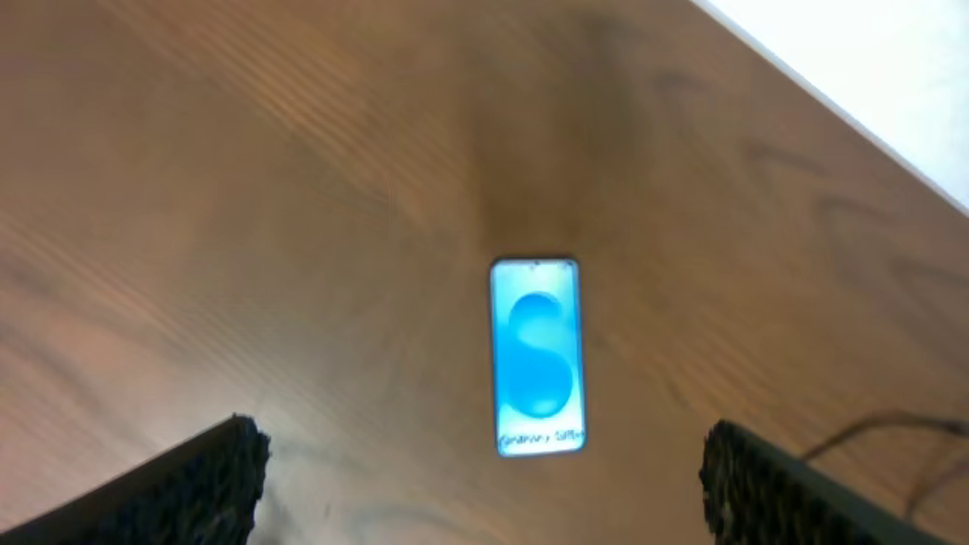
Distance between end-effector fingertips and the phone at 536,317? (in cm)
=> 31.6 cm from the fingertips.
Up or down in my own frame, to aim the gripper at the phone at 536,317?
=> It's down in the gripper's frame.
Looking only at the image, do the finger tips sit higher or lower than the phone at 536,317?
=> In the image, the finger tips appear lower than the phone at 536,317.
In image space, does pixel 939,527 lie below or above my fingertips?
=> Pixel 939,527 appears below the fingertips in the camera image.
